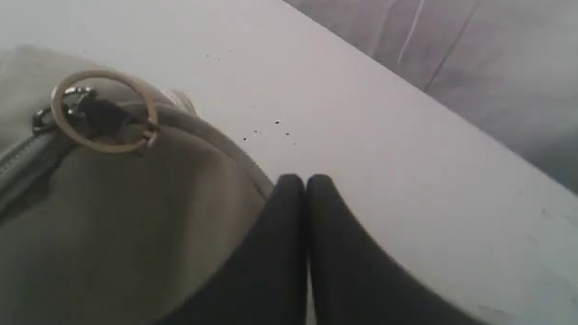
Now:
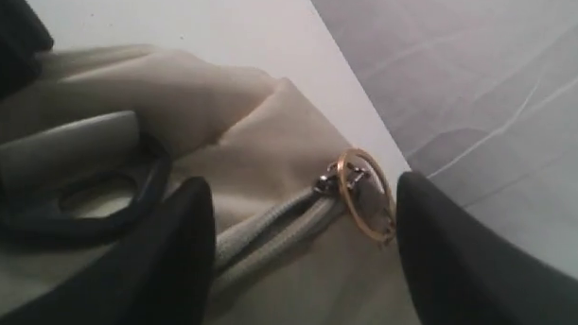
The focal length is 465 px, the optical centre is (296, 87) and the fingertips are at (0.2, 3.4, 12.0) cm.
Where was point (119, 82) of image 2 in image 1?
out of view
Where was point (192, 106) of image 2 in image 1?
out of view
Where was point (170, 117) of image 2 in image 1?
out of view
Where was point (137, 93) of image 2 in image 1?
out of view
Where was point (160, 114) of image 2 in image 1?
out of view
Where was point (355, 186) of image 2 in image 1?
[80, 109]
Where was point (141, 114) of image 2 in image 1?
out of view
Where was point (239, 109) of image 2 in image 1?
out of view
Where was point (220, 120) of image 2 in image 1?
out of view
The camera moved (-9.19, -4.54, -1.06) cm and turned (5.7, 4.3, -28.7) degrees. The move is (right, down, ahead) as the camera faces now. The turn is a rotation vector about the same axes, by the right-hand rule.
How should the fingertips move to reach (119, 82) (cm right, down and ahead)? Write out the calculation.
Match in image 1: out of view, so can't triangulate
Depth by eye ≈ 13.4 cm
Right of the camera = (x - centre x) × depth / focal length = (119 - 296) × 13.4 / 465 = -5.1 cm
Down from the camera = (y - centre y) × depth / focal length = (82 - 87) × 13.4 / 465 = -0.1 cm
Offset = (right, down, depth) - fingertips = (-5.1, -0.1, 13.4) - (0.2, 3.4, 12.0) = (-5.3, -3.5, 1.4) cm
Would closing now pinch that exact spot? no
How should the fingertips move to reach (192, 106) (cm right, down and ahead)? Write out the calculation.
Match in image 1: out of view, so can't triangulate
Depth by eye ≈ 14.2 cm
Right of the camera = (x - centre x) × depth / focal length = (192 - 296) × 14.2 / 465 = -3.2 cm
Down from the camera = (y - centre y) × depth / focal length = (106 - 87) × 14.2 / 465 = 0.6 cm
Offset = (right, down, depth) - fingertips = (-3.2, 0.6, 14.2) - (0.2, 3.4, 12.0) = (-3.4, -2.8, 2.2) cm
Would closing now pinch that exact spot? no
